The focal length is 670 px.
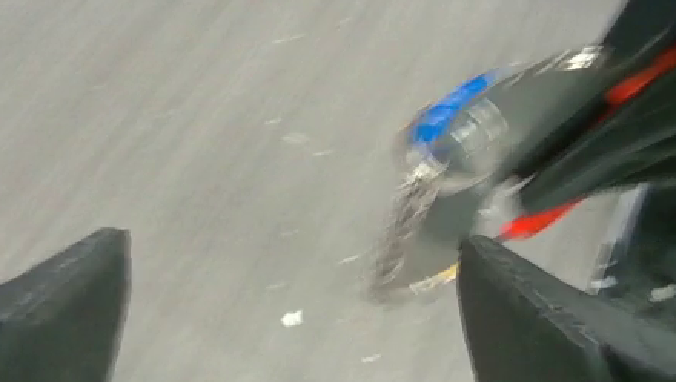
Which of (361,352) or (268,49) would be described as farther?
(268,49)

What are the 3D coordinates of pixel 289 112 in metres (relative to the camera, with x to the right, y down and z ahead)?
(-0.042, -0.068, 0.568)

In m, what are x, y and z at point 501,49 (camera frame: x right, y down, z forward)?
(0.153, -0.133, 0.628)

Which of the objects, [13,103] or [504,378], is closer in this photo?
[504,378]

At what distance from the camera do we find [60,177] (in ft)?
1.691

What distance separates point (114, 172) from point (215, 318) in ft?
0.479

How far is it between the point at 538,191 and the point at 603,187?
2.6cm

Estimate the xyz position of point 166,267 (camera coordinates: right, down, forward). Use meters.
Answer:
(-0.129, 0.057, 0.494)

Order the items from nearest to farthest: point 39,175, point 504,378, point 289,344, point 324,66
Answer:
point 504,378
point 289,344
point 39,175
point 324,66

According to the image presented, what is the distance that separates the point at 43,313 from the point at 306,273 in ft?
1.331

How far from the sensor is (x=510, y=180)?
216 millimetres

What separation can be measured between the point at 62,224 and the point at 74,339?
415mm

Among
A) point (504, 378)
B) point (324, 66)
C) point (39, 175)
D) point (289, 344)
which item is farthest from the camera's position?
point (324, 66)

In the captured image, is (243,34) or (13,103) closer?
(13,103)

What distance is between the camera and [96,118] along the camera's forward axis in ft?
1.781

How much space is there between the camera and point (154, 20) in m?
0.596

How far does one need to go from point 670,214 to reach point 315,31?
1.108 feet

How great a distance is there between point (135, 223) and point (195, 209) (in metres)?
0.047

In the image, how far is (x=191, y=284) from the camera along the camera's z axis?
49.0 cm

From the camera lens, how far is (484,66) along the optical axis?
0.617 m

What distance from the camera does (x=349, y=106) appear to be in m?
0.579

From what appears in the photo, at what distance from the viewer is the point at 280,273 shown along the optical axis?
50.3 cm

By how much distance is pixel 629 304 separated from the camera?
0.517 m
